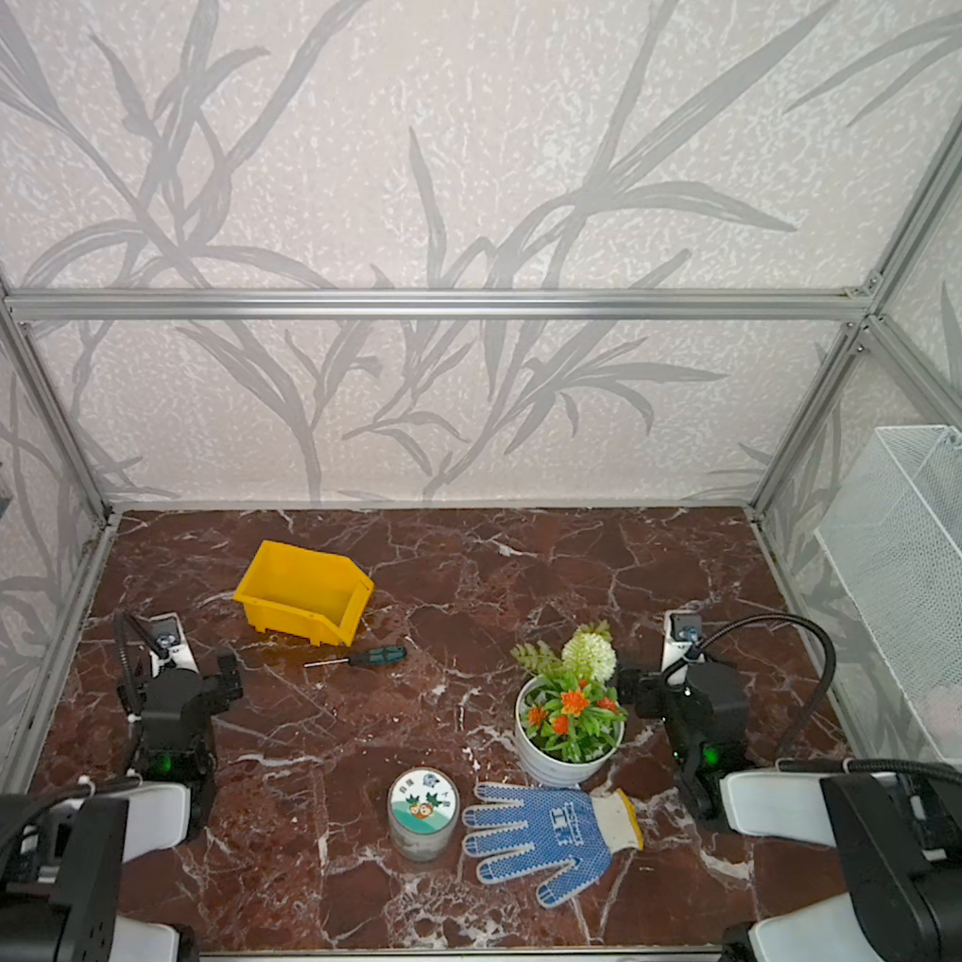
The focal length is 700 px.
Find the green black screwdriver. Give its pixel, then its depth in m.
(380, 656), 1.019 m
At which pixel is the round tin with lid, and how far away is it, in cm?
(423, 801), 81.1 cm
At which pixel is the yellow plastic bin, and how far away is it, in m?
(284, 590), 1.092 m
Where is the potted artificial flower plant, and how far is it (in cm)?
(571, 724), 77.5 cm
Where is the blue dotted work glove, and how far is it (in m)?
(536, 831), 0.874 m
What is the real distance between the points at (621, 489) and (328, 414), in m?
0.548
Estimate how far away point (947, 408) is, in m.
0.831
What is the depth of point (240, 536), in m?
1.209
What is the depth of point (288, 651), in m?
1.050
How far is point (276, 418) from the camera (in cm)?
113.7
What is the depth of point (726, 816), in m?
0.679
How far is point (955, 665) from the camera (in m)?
0.813
